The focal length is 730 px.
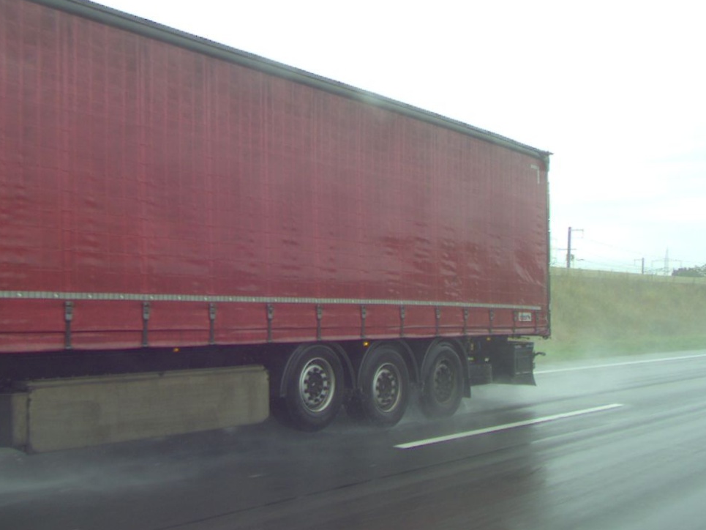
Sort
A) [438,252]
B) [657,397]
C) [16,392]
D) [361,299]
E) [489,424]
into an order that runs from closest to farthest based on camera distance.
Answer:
[16,392], [361,299], [489,424], [438,252], [657,397]

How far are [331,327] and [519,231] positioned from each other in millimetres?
4527

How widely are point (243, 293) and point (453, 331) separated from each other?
3.88 meters

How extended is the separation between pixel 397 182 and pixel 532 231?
3477 millimetres

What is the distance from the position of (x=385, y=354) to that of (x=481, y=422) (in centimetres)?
141

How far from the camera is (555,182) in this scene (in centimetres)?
1270

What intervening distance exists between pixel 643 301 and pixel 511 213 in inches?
1596

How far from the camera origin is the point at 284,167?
7.80 metres

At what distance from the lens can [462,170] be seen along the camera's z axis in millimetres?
10570

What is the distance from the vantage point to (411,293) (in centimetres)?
950

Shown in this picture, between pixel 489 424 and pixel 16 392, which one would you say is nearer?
pixel 16 392

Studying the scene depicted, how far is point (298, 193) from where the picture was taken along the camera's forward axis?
314 inches

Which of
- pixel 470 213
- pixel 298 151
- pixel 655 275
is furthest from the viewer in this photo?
pixel 655 275

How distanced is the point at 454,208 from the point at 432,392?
94.7 inches

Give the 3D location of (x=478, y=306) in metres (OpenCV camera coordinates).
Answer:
(1.71, 0.56, 10.70)

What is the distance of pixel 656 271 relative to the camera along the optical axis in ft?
208

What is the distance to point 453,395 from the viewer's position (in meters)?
10.1

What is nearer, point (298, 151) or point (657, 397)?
point (298, 151)

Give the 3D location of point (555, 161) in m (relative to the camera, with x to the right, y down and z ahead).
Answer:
(3.22, -1.60, 12.77)

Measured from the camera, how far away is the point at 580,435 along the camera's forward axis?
28.9 ft

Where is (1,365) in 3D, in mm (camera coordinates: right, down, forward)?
(-2819, 771, 5451)

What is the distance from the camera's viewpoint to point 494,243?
36.6 ft

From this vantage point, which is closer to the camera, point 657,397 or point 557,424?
point 557,424
